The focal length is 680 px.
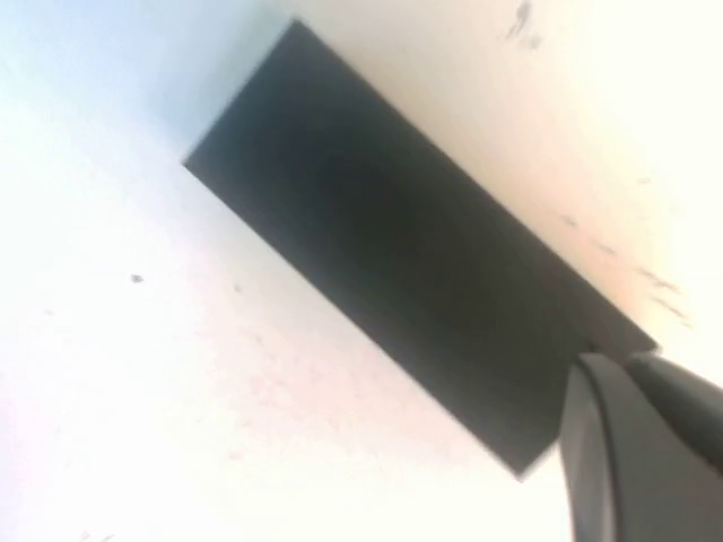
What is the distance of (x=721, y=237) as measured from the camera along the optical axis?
9.80 inches

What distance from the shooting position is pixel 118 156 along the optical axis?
0.303m
